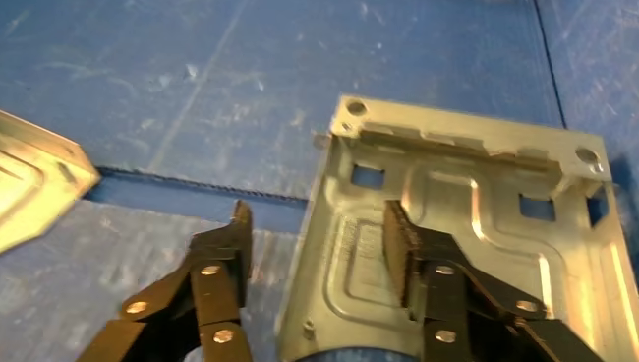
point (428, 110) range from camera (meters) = 0.209
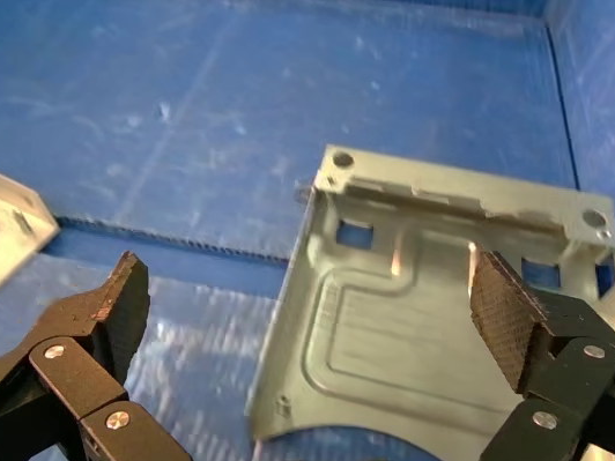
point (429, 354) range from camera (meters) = 0.193
